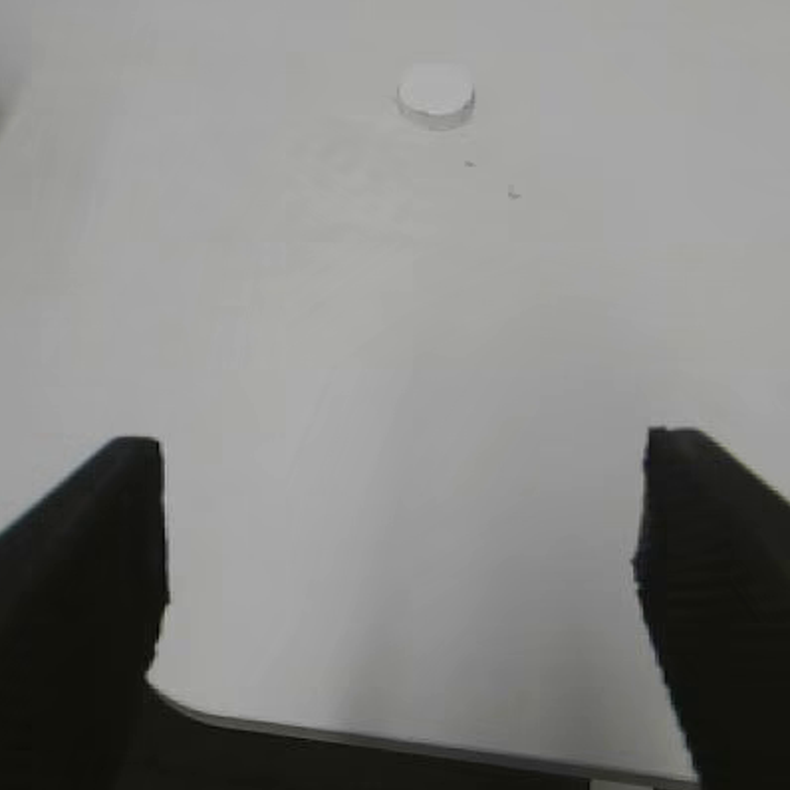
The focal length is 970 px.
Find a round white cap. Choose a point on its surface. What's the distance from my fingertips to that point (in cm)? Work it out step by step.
Where the fingertips would meet: at (408, 505), depth ≈ 12.1 cm
Round white cap: at (437, 94), depth ≈ 50.2 cm
Forward = object depth − fingertip depth = 50.2 − 12.1 = 38.1 cm
Right of the fingertips ≈ 1.2 cm
Down from the fingertips ≈ -13.2 cm
Distance = √(forward² + right² + down²) = √(38.1² + 1.2² + (-13.2)²) = 40.3 cm
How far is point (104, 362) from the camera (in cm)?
39.7
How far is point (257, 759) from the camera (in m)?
0.33
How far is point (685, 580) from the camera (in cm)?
10.5
